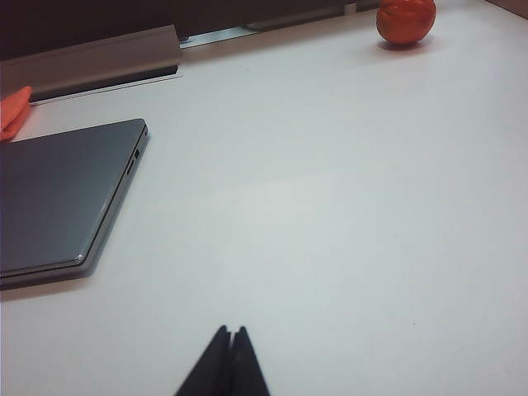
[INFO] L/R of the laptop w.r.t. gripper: left
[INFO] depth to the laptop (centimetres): 36.8
